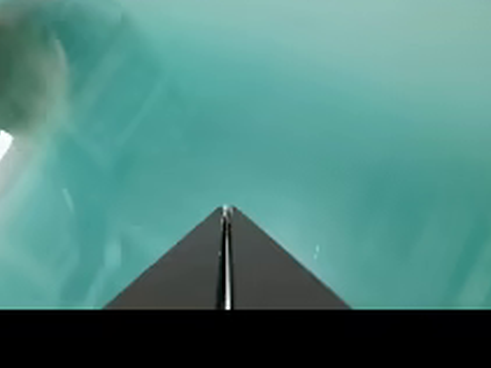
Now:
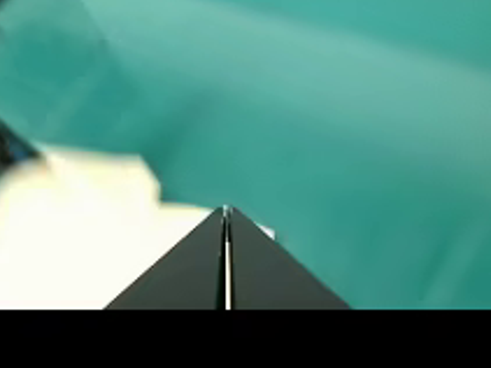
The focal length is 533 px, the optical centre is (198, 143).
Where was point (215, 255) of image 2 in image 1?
on the gripper
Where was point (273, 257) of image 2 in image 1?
on the gripper
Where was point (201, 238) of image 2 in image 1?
on the gripper
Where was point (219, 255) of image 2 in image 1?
on the gripper
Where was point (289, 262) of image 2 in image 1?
on the gripper
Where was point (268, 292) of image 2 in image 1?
on the gripper
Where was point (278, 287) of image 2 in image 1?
on the gripper
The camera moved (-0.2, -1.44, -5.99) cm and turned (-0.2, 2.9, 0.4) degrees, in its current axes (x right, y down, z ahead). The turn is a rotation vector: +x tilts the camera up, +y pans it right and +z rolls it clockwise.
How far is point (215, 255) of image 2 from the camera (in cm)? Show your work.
Same point in image 1: it moves with the camera, so can't triangulate
Depth by eye: about 13.0 cm
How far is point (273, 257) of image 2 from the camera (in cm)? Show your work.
Same point in image 1: it moves with the camera, so can't triangulate
Depth by eye: about 13.0 cm
